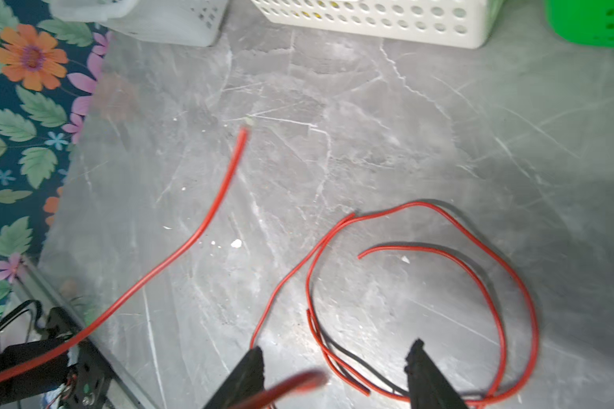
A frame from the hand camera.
In terms of horizontal position, is the white basket seen at (175,12) to the right of the gripper?

nope

Would the gripper's fingertips pass the white basket seen at (175,12) on a forward move of 500 millimeters?

yep

